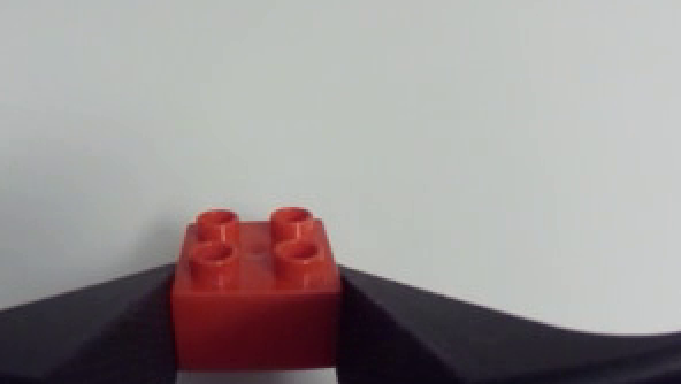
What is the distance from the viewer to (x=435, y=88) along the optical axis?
0.182 metres

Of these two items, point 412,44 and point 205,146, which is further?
point 412,44

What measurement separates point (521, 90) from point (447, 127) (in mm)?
39

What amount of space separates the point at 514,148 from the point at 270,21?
10.0cm

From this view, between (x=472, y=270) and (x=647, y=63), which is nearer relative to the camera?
(x=472, y=270)

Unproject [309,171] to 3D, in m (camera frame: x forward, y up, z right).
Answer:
(0.159, 0.006, -0.009)

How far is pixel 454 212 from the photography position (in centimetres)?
15.9

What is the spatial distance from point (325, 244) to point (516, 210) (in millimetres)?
77

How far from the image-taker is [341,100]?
174 millimetres

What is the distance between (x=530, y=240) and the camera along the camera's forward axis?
0.158 m

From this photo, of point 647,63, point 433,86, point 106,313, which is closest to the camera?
point 106,313

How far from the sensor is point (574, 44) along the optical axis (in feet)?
0.681

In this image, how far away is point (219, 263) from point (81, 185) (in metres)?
0.074

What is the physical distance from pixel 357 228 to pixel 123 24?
0.380 feet

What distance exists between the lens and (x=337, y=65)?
7.12 inches

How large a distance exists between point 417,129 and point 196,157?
72 mm

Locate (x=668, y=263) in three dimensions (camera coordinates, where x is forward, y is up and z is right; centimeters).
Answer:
(16.1, -2.8, 11.9)

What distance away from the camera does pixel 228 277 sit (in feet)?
0.321

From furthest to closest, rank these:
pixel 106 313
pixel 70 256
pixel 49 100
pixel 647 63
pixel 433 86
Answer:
pixel 647 63, pixel 433 86, pixel 49 100, pixel 70 256, pixel 106 313

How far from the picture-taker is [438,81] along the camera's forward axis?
0.603ft

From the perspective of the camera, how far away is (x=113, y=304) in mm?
70

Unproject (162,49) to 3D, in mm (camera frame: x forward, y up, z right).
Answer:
(174, 51, -63)

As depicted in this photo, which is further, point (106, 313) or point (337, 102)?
point (337, 102)
